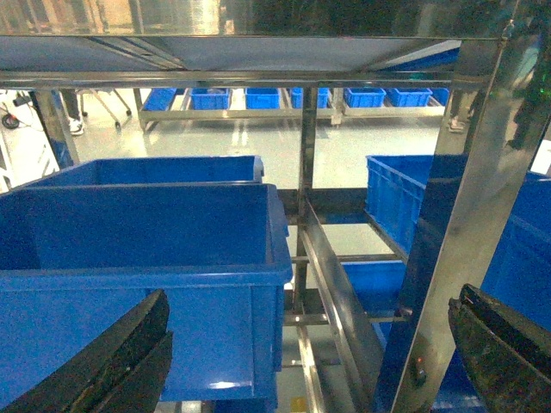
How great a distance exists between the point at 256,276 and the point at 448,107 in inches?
7.97

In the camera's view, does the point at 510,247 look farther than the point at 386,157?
No

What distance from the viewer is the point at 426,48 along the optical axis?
23.9 centimetres

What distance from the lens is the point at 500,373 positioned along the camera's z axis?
0.272 ft

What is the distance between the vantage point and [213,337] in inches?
14.35

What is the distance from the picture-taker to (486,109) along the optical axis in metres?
0.160

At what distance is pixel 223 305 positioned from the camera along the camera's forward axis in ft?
1.133

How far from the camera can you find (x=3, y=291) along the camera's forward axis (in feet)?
1.022

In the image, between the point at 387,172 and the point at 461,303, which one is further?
the point at 387,172

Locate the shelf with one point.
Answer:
(469, 216)

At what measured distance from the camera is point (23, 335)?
34.8 centimetres

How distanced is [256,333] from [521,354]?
1.027 feet

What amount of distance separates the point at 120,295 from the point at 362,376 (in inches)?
11.48

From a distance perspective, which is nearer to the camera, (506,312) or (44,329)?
(506,312)

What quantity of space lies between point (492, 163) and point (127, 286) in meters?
0.287

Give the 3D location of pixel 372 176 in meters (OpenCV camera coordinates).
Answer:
(0.246, -0.108, 0.969)

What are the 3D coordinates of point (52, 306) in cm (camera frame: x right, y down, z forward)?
(-22.3, 8.8, 33.3)

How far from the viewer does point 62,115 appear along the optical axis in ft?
3.000

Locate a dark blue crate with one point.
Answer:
[147,249]
